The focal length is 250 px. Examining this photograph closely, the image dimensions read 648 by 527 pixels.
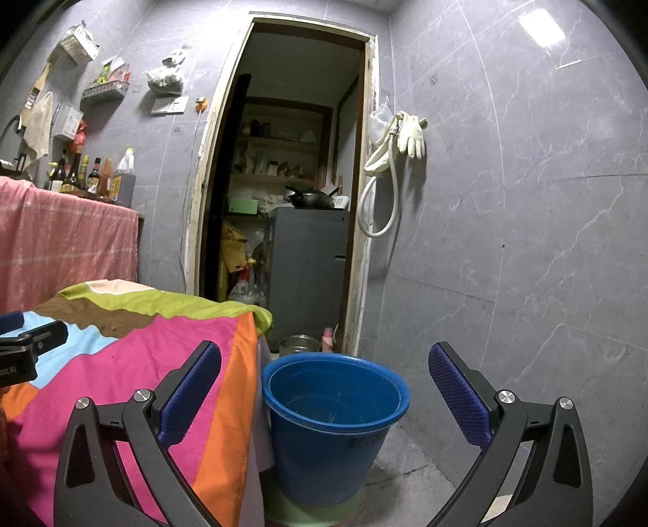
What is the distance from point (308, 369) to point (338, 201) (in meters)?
1.360

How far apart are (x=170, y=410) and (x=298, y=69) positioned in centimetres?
220.8

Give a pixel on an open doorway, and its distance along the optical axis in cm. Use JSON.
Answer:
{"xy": [292, 211], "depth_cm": 132.5}

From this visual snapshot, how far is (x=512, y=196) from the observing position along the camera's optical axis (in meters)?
0.457

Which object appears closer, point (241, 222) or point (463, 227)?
point (463, 227)

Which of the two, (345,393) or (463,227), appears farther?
(463,227)

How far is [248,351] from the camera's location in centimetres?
32.2

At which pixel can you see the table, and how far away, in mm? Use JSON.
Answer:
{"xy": [134, 373], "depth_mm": 205}

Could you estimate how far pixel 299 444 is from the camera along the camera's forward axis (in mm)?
306

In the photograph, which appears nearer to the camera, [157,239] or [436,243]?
[436,243]

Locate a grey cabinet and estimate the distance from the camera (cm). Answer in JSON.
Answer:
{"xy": [308, 276], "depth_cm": 139.5}

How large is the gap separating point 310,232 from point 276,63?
4.672 ft

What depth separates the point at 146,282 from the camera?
2.736 ft

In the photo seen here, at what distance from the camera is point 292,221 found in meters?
1.333

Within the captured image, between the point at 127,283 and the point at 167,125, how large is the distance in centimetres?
73.5

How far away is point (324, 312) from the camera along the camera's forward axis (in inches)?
56.71

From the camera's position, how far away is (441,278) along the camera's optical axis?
2.385ft

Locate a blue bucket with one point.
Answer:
[332, 422]

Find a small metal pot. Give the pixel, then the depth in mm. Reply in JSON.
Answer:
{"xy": [299, 345], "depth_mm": 1293}

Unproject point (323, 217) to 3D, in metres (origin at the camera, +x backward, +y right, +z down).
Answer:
(-1.388, 0.012, -0.296)

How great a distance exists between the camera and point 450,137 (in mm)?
662

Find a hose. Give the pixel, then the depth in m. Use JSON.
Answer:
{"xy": [395, 190], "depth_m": 0.920}

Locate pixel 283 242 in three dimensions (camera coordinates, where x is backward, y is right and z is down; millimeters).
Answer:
(-1330, -207, -150)
